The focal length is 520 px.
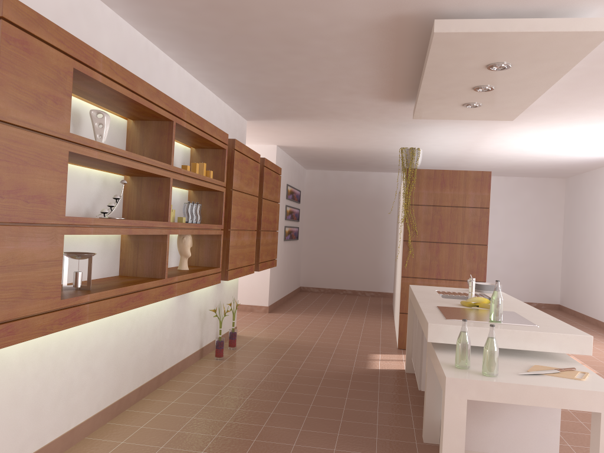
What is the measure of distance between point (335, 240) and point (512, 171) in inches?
141

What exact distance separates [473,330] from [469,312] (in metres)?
0.52

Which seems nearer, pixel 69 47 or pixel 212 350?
pixel 69 47

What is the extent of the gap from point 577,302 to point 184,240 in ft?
25.6

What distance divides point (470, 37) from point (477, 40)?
0.07 metres

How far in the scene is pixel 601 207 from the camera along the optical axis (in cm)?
825

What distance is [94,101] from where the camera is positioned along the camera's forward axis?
2.72 meters

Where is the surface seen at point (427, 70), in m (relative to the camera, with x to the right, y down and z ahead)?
(0.83, -1.03, 3.46)

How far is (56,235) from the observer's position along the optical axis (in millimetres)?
2068

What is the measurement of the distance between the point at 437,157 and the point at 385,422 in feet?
17.9

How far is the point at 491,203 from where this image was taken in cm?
1017

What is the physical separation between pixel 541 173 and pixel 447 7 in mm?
7513

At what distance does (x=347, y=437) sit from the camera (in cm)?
321

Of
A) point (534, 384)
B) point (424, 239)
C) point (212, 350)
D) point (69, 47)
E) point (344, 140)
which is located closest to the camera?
point (69, 47)

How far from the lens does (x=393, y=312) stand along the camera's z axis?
27.7 feet

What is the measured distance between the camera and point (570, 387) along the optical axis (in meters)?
2.24

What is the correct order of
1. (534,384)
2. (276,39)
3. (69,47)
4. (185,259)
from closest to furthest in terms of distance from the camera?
(69,47), (534,384), (276,39), (185,259)

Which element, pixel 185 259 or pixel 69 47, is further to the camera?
pixel 185 259

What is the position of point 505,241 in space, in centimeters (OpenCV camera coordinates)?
(394, 29, 1011)

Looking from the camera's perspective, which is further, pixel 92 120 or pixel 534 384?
pixel 92 120

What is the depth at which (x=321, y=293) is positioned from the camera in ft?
34.6

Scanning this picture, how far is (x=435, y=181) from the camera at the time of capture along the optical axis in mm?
5738

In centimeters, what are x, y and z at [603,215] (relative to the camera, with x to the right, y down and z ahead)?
(470, -17, 815)
